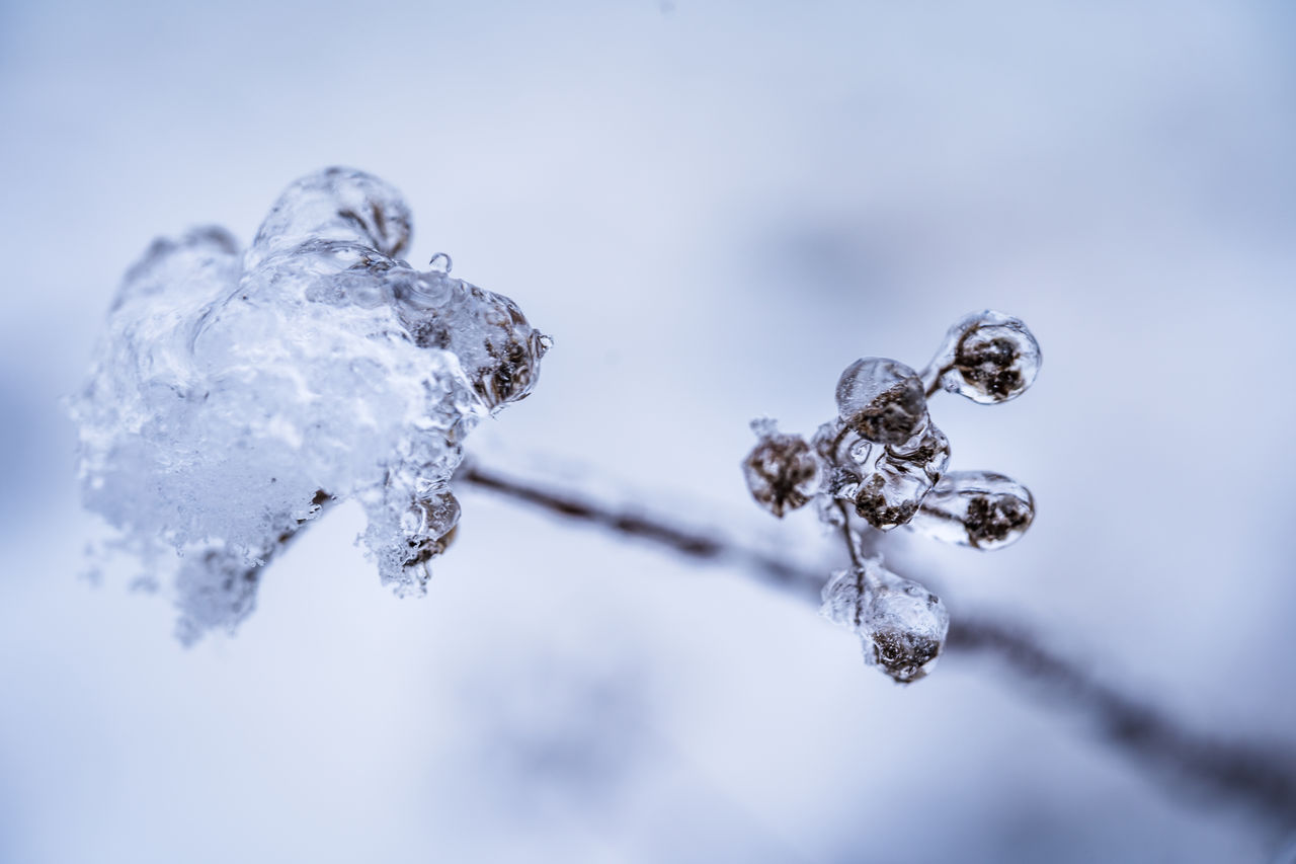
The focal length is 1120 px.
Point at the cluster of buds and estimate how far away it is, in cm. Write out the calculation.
Pixel: (901, 479)
Opposite edges: (865, 655), (973, 313)
Size in pixels = sqrt((973 - 865)**2 + (655 - 313)**2) = 359 px
Physical size ~ 1.6 cm
Distance = focal length * physical size / size in pixels = 1120 * 1.6 / 359 = 5.0 cm
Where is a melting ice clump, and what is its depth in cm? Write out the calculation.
Pixel: (293, 393)
Opposite edges: (95, 509), (480, 288)
Size in pixels = sqrt((480 - 95)**2 + (509 - 288)**2) = 444 px
Physical size ~ 2.1 cm
Distance = focal length * physical size / size in pixels = 1120 * 2.1 / 444 = 5.3 cm
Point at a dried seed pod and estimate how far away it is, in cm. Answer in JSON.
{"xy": [475, 333], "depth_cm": 5.1}
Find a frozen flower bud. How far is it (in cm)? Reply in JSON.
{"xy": [334, 216], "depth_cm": 5.7}
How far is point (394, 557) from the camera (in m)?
0.052
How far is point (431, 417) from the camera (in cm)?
5.0
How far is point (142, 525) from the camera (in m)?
0.059
